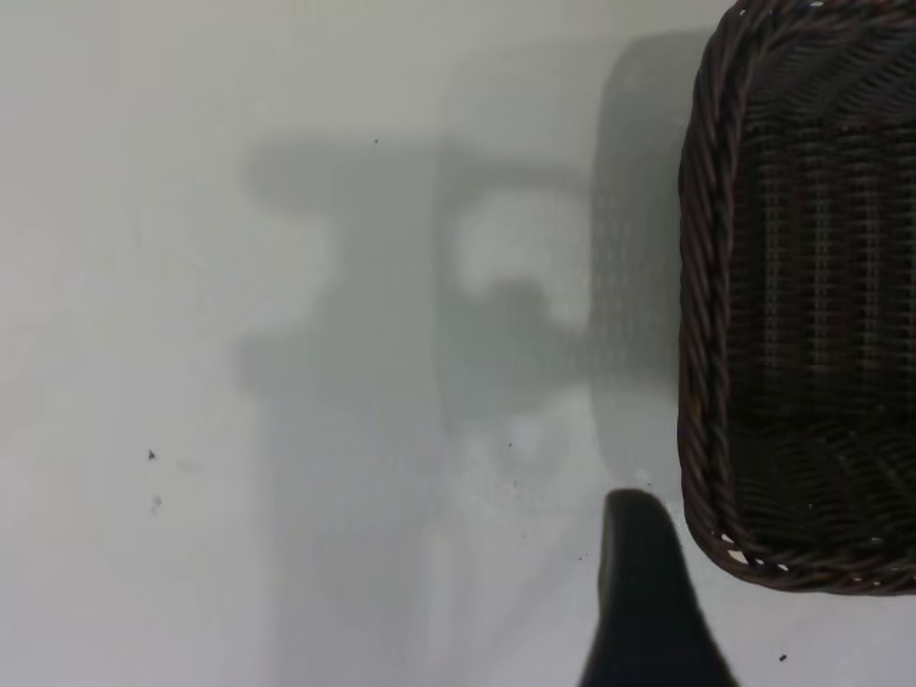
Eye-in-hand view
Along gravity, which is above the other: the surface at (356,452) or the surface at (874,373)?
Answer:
The surface at (874,373).
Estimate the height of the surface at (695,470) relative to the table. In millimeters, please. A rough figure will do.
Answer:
93 millimetres.
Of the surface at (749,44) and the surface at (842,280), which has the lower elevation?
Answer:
The surface at (842,280).
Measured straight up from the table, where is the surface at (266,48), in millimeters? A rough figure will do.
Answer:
0 millimetres.
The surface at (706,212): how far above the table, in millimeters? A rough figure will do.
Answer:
97 millimetres.
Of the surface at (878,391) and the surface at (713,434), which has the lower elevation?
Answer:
The surface at (878,391).
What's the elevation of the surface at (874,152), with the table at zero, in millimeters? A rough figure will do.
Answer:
15 millimetres.
